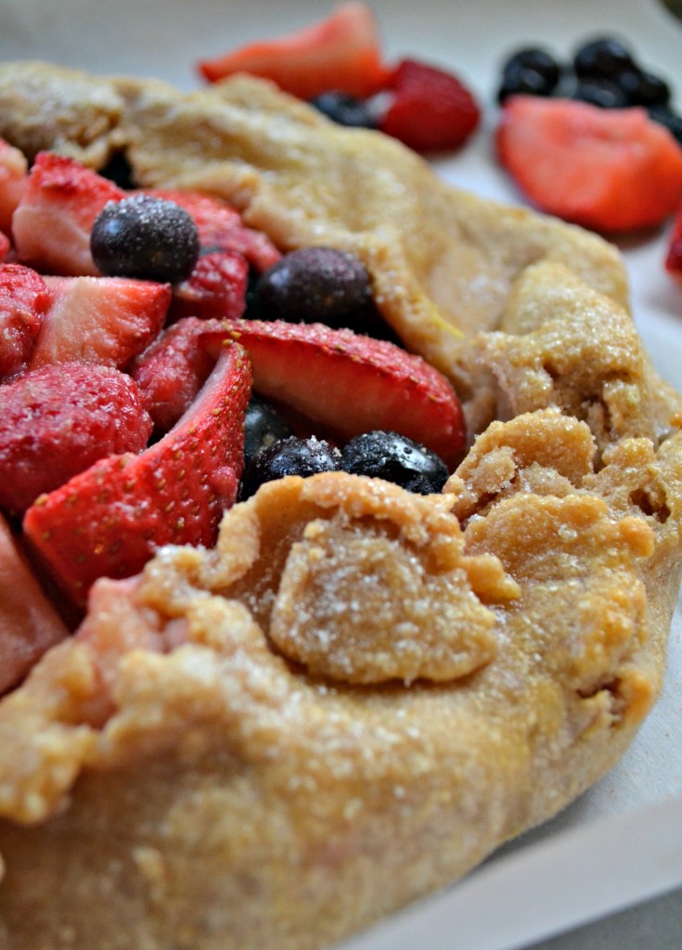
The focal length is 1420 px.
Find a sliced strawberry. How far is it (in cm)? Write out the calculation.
Pixel: (350, 381)
Edge pixels: (207, 333), (464, 427)
Apparent size = sqrt((464 - 207)^2 + (427 - 333)^2) = 274 px
True size ≈ 3.5 cm
Depth = focal length * true size / apparent size = 1420 * 3.5 / 274 = 18.1 cm
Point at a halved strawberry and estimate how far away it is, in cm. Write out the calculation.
Pixel: (149, 490)
Edge pixels: (52, 571), (250, 391)
Apparent size = sqrt((250 - 52)^2 + (571 - 391)^2) = 268 px
True size ≈ 2.9 cm
Depth = focal length * true size / apparent size = 1420 * 2.9 / 268 = 15.4 cm
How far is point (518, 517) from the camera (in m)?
0.17
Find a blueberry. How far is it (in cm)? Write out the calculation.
Pixel: (315, 288)
Edge pixels: (253, 289), (370, 288)
Apparent size = sqrt((370 - 253)^2 + (289 - 288)^2) = 117 px
True size ≈ 1.6 cm
Depth = focal length * true size / apparent size = 1420 * 1.6 / 117 = 19.4 cm
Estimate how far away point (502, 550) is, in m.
0.17
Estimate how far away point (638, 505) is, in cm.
17.3
